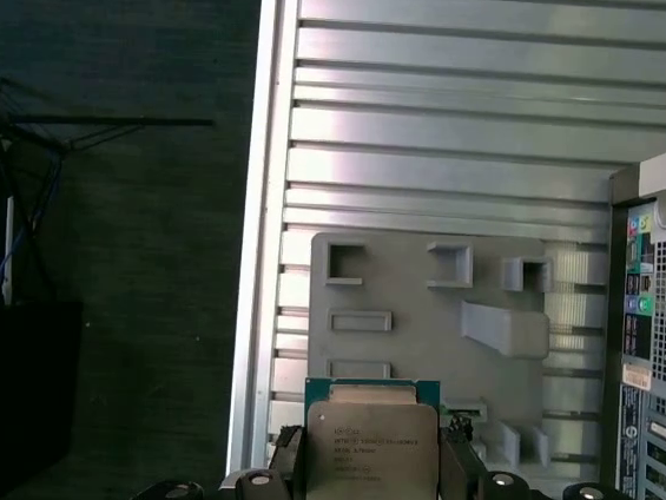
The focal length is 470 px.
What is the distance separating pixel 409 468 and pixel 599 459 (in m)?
0.36

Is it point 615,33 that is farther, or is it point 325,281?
point 615,33

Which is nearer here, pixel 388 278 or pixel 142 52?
pixel 388 278

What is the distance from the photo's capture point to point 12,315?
1.03 m

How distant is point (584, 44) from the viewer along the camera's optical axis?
44.7cm

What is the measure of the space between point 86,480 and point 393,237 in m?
1.27

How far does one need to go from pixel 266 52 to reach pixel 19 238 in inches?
37.84

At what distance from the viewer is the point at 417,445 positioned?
0.486 ft

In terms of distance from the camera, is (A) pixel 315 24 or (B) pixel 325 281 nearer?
(B) pixel 325 281

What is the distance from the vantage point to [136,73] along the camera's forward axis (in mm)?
1330

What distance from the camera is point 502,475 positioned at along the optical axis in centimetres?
11.2

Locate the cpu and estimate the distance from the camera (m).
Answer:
(370, 460), 0.148 m

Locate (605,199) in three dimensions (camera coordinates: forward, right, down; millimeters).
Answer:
(435, 258, -48)

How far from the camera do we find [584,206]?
1.434 ft

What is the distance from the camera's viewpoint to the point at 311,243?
435 millimetres

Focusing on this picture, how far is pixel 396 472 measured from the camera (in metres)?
0.15

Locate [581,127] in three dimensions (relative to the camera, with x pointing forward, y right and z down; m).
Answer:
(0.441, 0.238, -0.117)

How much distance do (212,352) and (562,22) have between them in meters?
1.10
